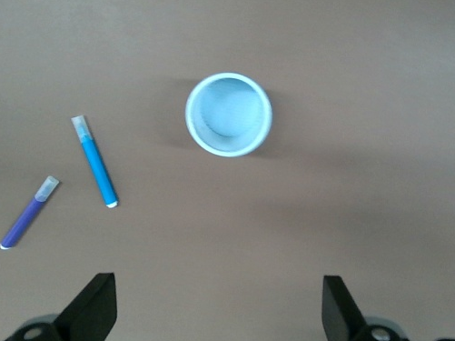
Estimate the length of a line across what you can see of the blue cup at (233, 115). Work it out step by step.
True size ~ 9.7 cm
Edge pixels: (184, 115), (272, 115)
Apparent size = 272 - 184 = 88 px
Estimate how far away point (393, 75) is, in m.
0.467
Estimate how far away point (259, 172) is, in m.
0.493
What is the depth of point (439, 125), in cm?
48.4
